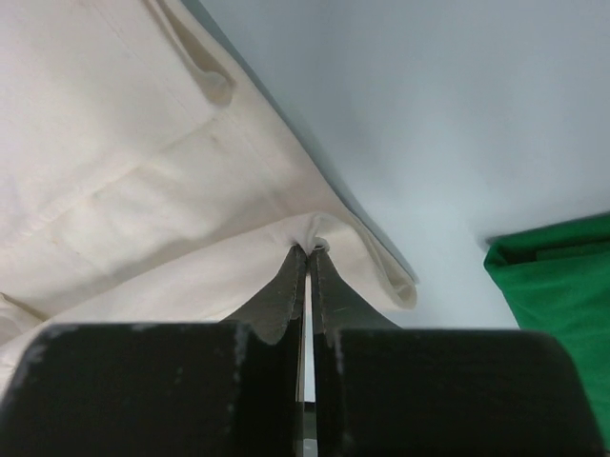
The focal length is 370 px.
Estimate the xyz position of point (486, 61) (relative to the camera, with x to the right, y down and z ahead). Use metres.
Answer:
(0.055, -0.053, 0.102)

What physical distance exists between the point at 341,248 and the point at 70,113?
132 millimetres

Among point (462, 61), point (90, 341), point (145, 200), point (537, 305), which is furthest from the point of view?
point (145, 200)

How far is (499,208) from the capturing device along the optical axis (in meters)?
0.137

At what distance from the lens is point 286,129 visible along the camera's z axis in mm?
129

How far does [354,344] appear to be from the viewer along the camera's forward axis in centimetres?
3.2

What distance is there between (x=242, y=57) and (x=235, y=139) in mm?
35

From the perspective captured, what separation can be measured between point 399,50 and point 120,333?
0.110 m

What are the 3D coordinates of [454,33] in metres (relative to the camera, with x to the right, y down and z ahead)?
(0.045, -0.060, 0.100)

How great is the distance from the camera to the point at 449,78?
0.358 ft

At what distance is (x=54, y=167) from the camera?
6.83 inches

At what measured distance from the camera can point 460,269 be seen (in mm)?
168

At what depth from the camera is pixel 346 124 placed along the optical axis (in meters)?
0.129

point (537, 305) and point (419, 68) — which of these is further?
point (537, 305)

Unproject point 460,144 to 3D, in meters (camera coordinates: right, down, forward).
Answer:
(0.057, -0.033, 0.124)

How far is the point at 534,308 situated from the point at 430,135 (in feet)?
0.282

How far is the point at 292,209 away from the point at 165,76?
0.243ft

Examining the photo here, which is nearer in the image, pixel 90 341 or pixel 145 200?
pixel 90 341

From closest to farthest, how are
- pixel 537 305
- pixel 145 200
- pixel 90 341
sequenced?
pixel 90 341 < pixel 537 305 < pixel 145 200

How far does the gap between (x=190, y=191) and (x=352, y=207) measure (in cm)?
7.9

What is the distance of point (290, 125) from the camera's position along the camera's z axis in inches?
5.24

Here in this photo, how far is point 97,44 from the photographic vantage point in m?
0.122

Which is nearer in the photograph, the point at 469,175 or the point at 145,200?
the point at 469,175
